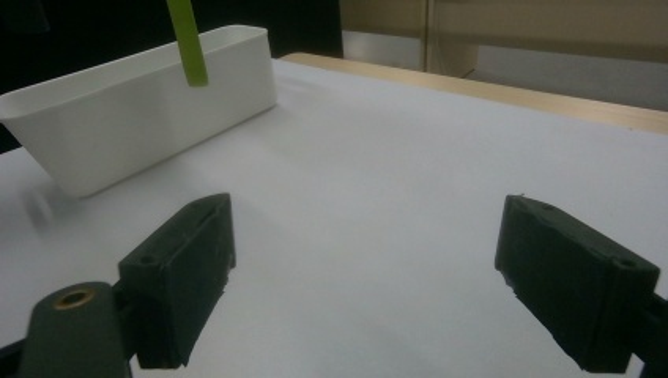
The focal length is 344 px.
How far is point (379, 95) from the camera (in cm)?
45.0
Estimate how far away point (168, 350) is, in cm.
6.7
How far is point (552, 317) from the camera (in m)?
0.079
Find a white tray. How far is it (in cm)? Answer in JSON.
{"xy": [134, 110], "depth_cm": 34.2}
